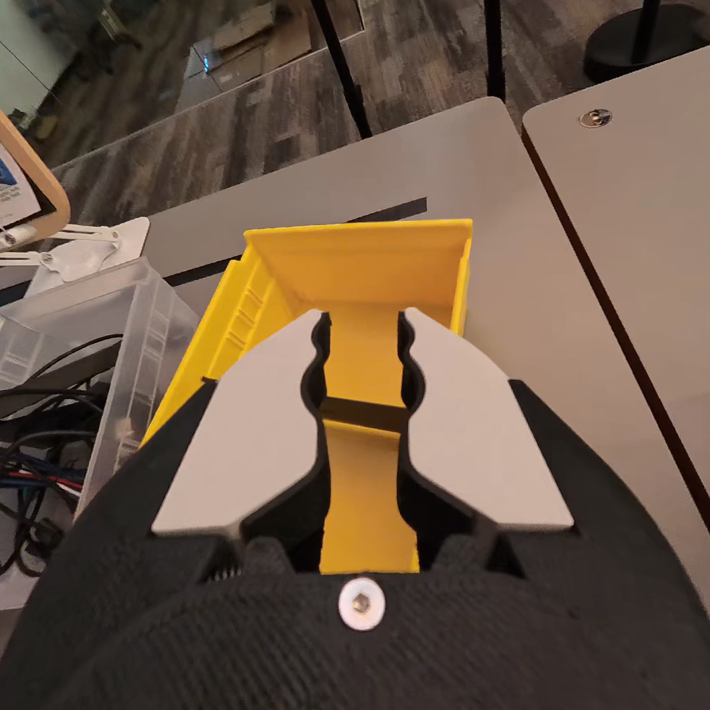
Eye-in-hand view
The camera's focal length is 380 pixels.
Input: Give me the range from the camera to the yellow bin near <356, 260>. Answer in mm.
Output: That's 348 millimeters.
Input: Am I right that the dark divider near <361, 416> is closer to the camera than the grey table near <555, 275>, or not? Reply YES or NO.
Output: YES.
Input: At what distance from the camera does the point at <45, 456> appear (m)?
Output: Depth: 0.456 meters.
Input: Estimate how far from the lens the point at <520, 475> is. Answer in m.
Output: Somewhere near 0.072 meters.
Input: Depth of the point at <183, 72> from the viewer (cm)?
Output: Depth: 296.9 centimeters.
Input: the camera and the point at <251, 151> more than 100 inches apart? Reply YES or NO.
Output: NO.
